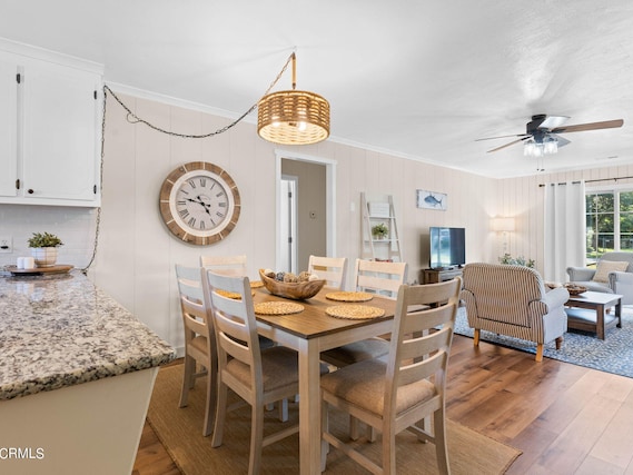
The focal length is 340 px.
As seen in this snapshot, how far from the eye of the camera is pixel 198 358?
6.98ft

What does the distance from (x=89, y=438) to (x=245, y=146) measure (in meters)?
3.32

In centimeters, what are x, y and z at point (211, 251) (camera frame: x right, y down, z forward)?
(-104, 14, 337)

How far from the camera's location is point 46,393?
56 cm

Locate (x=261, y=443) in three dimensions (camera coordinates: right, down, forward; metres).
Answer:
(-0.26, 0.96, 1.59)

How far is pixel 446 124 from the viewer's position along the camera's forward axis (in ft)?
13.0

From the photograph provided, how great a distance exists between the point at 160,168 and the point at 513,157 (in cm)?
520

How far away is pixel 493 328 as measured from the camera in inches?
140

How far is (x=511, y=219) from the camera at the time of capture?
708 cm

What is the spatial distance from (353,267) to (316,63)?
2.71 metres

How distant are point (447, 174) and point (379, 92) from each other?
366 centimetres

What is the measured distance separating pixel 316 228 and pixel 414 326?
391 cm

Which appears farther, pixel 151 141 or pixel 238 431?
pixel 151 141

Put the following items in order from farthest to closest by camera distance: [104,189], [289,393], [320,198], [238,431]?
[320,198], [104,189], [238,431], [289,393]

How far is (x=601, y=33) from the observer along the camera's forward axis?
7.25 feet

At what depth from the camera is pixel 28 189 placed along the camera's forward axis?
2204mm

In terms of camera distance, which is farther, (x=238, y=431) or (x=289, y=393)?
(x=238, y=431)

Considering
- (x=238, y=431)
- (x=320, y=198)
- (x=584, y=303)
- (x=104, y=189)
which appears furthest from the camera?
(x=320, y=198)

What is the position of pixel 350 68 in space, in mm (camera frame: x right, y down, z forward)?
(255, -1275, 2611)

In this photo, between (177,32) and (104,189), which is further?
(104,189)

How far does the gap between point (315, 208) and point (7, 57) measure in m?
3.82

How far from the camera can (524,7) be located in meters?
1.95

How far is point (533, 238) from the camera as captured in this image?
6963 mm
